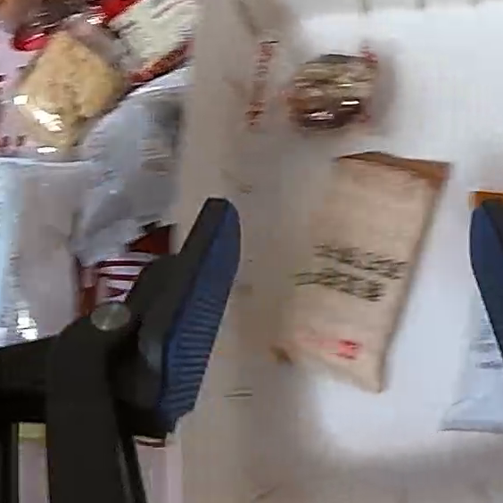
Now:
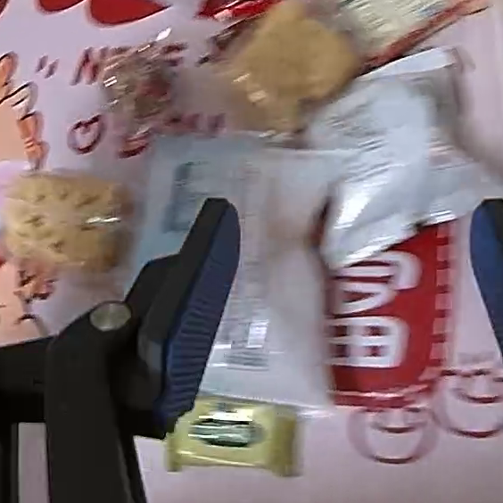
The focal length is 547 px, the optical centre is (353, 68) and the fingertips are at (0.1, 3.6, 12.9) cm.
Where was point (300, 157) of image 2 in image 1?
[65, 168]
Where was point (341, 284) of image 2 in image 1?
[103, 280]
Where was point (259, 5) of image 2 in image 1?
[47, 38]
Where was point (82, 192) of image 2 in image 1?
out of view
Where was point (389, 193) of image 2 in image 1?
[119, 198]
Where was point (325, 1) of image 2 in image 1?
[103, 29]
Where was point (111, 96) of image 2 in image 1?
out of view
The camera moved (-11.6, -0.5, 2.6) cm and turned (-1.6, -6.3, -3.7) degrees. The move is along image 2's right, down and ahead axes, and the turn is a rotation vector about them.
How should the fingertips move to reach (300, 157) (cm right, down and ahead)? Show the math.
Same point in image 1: (65, 168)
Lens distortion: too large to triangulate
Estimated depth ≈ 27.8 cm
Right of the camera = (x - centre x) · depth / focal length = (300 - 353) · 27.8 / 547 = -2.7 cm
Down from the camera = (y - centre y) · depth / focal length = (157 - 68) · 27.8 / 547 = 4.5 cm
From the fingertips = (right, down, depth) - fingertips = (-2.7, 4.5, 27.8) - (0.1, 3.6, 12.9) = (-2.8, 0.9, 14.9) cm
Would the fingertips close on that exact spot? no
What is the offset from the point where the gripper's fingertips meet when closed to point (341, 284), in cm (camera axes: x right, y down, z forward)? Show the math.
Same point in image 1: (103, 280)
Lens distortion: too large to triangulate
Estimated depth ≈ 27.4 cm
Right of the camera ≈ -0.7 cm
Down from the camera ≈ 11.4 cm
From the fingertips = (right, down, depth) - fingertips = (-0.7, 11.4, 27.4) - (0.1, 3.6, 12.9) = (-0.8, 7.8, 14.5) cm
Would the fingertips close on that exact spot? no
